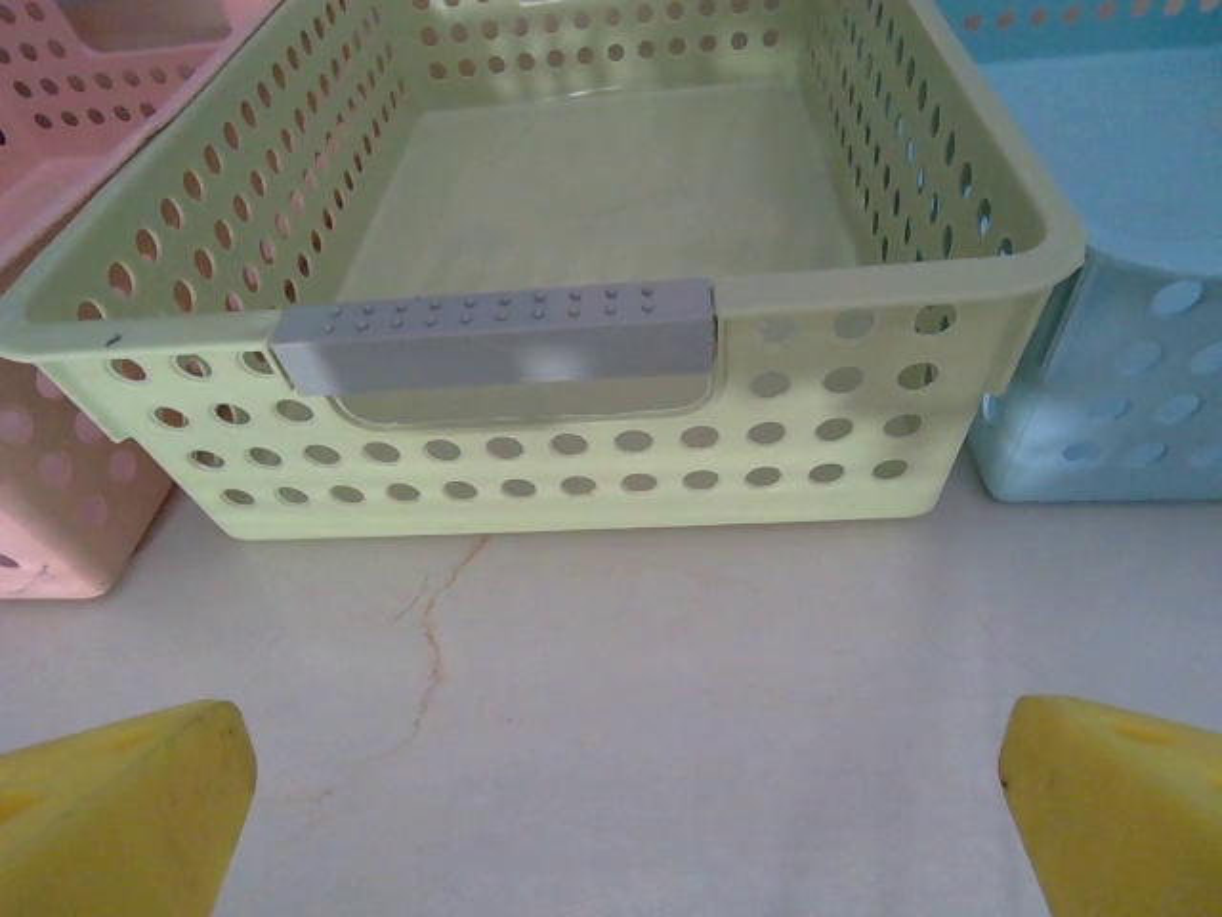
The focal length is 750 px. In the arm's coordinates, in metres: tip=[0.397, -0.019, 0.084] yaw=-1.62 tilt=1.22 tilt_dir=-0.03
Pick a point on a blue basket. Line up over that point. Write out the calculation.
Blue basket: pixel (1110, 411)
Going straight down, the gripper lands at: (651, 891)
Gap right in the picture ≈ 0.106 m
Gap up in the picture ≈ 0.080 m
Picture right, in the arm's axes = (cos(yaw), sin(yaw)) = (cos(-1.62), sin(-1.62)) = (-0.049, -0.999)
Picture up, in the arm's axes = (-sin(yaw), cos(yaw)) = (0.999, -0.049)
Move = gap right × picture right + gap up × picture up = 0.106 × (-0.049, -0.999) + 0.080 × (0.999, -0.049) = (0.075, -0.110) m
Target = tip + move = (0.397, -0.019) + (0.075, -0.110) = (0.472, -0.129) m
Length of the move = √(0.075² + (-0.110)²) = 0.133 m
Lined up before moving (within 0.02 m)? 0.133 ≥ 0.02, so no
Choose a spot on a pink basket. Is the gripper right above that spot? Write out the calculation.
Pink basket: pixel (96, 71)
Going straight down, the gripper lands at: (651, 891)
Gap right in the picture ≈ -0.253 m
Gap up in the picture ≈ 0.349 m
Picture right, in the arm's axes = (cos(yaw), sin(yaw)) = (cos(-1.62), sin(-1.62)) = (-0.049, -0.999)
Picture up, in the arm's axes = (-sin(yaw), cos(yaw)) = (0.999, -0.049)
Move = gap right × picture right + gap up × picture up = -0.253 × (-0.049, -0.999) + 0.349 × (0.999, -0.049) = (0.361, 0.236) m
Target = tip + move = (0.397, -0.019) + (0.361, 0.236) = (0.758, 0.217) m
Length of the move = √(0.361² + 0.236²) = 0.431 m
Lined up (within 0.02 m)? 0.431 ≥ 0.02, so no
